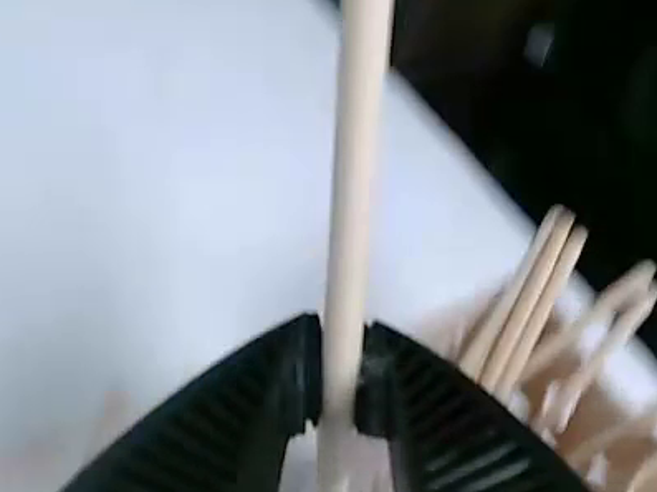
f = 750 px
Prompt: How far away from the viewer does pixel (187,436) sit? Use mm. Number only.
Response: 101

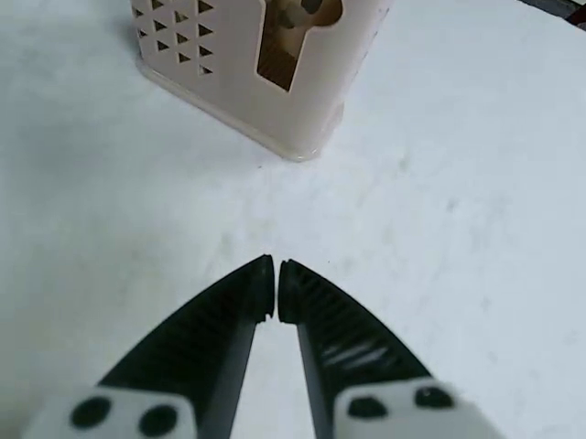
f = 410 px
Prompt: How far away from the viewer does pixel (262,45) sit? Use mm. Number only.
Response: 229

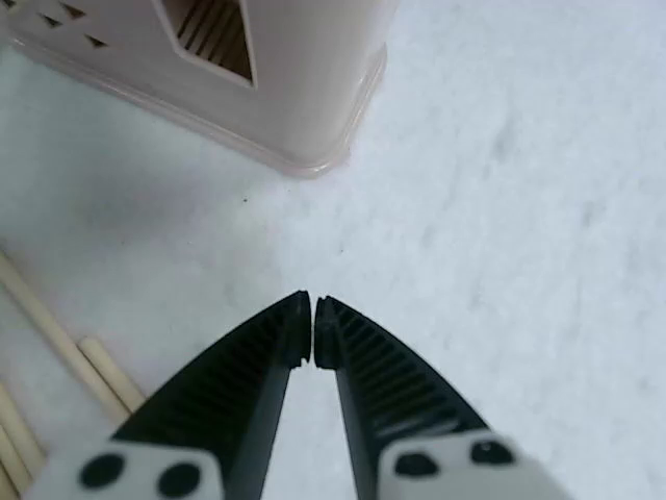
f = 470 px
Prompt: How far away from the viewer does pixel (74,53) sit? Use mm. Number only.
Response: 169

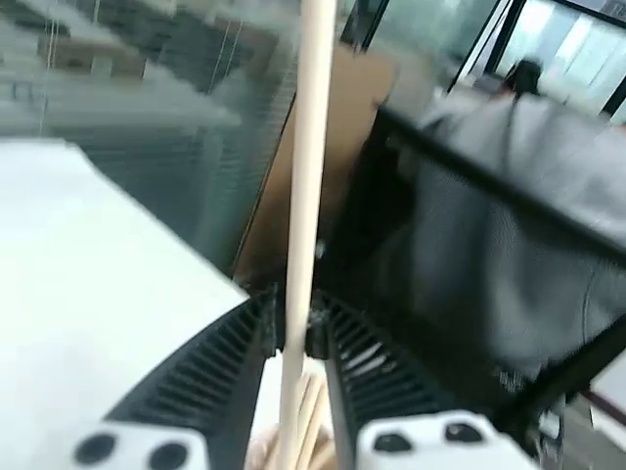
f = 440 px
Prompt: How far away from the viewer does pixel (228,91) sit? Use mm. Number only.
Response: 826

